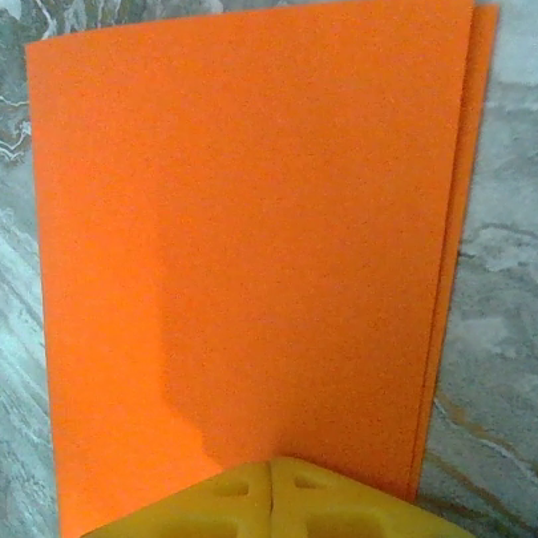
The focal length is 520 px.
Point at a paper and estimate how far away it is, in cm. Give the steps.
Pixel: (241, 234)
Edge pixels: (255, 11), (294, 454)
Apparent size = sqrt((294 - 255)**2 + (454 - 11)**2) = 445 px
Physical size ~ 7.3 cm
Distance = focal length * physical size / apparent size = 520 * 7.3 / 445 = 8.5 cm
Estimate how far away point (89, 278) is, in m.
0.118
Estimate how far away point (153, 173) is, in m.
0.098
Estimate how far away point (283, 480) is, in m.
0.081
